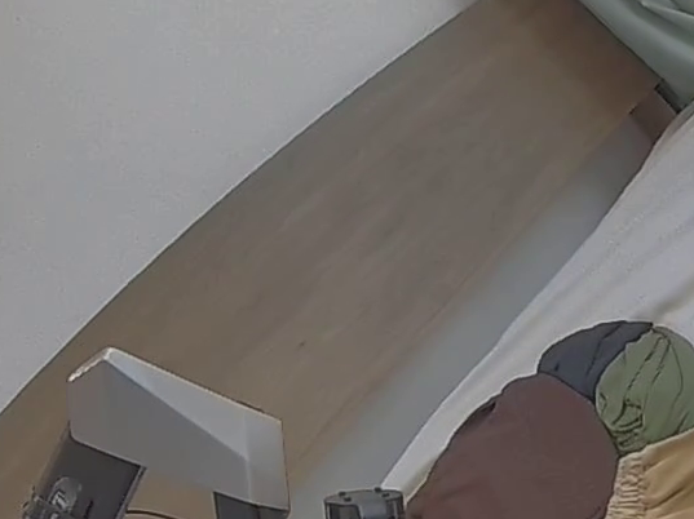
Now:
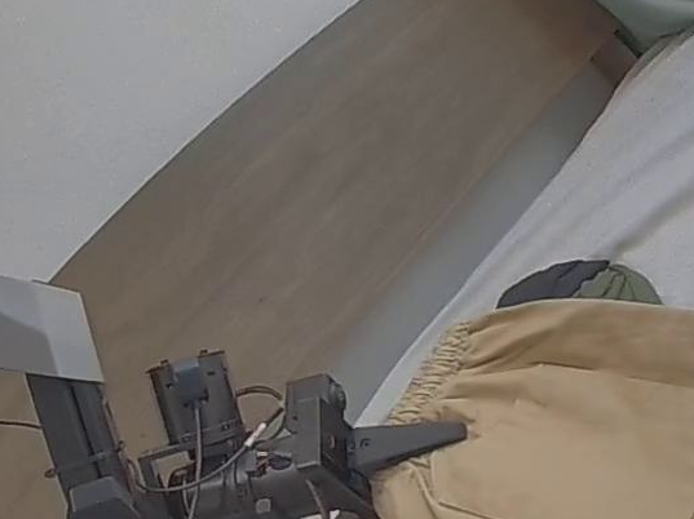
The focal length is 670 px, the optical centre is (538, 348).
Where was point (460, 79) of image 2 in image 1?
[503, 131]
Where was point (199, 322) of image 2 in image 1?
[241, 364]
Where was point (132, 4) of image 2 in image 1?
[184, 46]
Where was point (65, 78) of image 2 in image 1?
[116, 116]
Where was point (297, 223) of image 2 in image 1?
[340, 270]
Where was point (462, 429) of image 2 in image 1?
moved
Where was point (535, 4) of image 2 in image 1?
[577, 58]
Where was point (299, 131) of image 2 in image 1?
[344, 178]
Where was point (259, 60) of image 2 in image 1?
[306, 106]
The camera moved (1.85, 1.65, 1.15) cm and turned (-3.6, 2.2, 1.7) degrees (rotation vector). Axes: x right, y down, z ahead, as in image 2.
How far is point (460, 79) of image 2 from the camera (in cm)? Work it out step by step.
In image 1: (503, 131)
Lens distortion: too large to triangulate
Estimated depth ~ 122.4 cm
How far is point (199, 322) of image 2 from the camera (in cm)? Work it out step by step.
In image 1: (241, 364)
Lens distortion: too large to triangulate
Estimated depth ~ 94.0 cm
